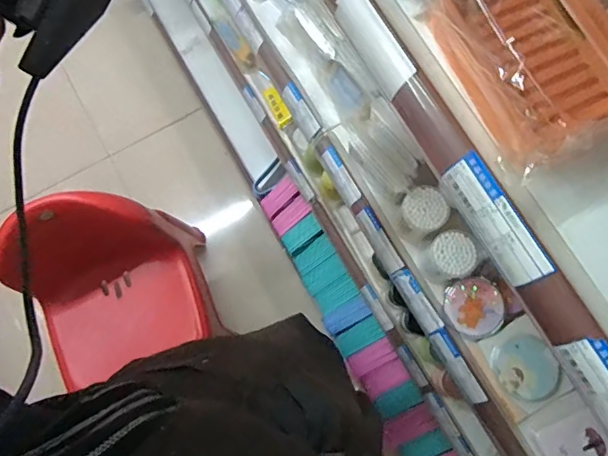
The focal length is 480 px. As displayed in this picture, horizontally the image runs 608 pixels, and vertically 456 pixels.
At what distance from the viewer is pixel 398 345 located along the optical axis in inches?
33.96

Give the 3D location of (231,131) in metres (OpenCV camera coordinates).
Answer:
(-0.214, -0.285, 1.436)

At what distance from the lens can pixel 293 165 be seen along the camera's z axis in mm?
935

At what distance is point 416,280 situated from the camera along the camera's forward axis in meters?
0.588

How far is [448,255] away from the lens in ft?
1.736

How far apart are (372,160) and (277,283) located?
908 millimetres

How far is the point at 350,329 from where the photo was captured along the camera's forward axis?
3.500 ft

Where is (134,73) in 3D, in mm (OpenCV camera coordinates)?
(-518, -474, 1481)

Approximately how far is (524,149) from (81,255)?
902 millimetres

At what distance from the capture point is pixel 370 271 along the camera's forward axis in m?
0.867

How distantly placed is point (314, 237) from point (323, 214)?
0.206 m

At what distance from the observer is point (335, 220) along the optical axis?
0.897 m

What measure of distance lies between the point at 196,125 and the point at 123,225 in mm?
574

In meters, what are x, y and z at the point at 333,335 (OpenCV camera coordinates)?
(0.065, 0.239, 1.076)

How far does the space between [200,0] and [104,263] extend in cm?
58.2

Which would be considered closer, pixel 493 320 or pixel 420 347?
pixel 493 320

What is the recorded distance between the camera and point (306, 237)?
3.689 ft

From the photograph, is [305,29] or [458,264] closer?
[458,264]

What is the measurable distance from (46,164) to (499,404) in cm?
140.6

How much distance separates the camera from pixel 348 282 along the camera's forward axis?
1077 mm

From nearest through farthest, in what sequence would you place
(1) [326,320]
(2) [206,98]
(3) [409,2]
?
(3) [409,2]
(1) [326,320]
(2) [206,98]

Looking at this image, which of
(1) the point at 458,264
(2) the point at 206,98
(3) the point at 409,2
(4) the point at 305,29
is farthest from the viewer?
(2) the point at 206,98

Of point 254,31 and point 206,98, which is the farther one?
point 206,98
